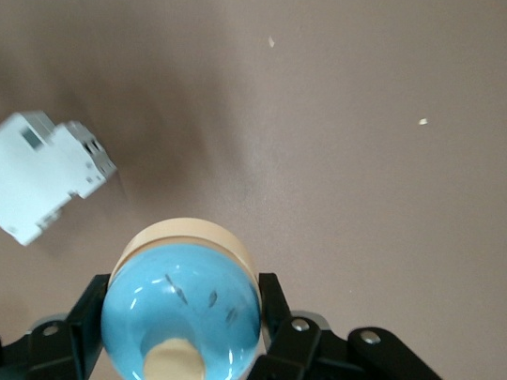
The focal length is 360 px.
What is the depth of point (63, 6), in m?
0.246
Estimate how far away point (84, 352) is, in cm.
11.8
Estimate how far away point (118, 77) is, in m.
0.255
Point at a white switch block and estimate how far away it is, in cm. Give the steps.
Pixel: (38, 164)
Edge pixels: (0, 125), (64, 205)
Apparent size = sqrt((64 - 0)**2 + (205 - 125)**2) = 102 px
Real size ~ 6.3 cm
Depth = focal length * real size / apparent size = 360 * 6.3 / 102 = 22.2 cm
